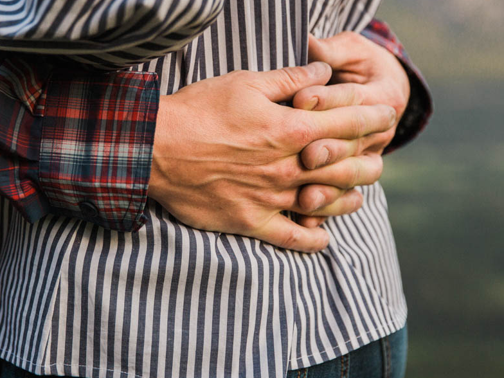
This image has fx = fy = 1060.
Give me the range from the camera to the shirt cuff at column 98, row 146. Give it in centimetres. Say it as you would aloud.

Seventy-five centimetres.

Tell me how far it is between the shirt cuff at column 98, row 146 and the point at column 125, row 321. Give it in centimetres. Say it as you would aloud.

Thirteen centimetres.

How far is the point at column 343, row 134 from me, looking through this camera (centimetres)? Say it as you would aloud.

Eighty-four centimetres.

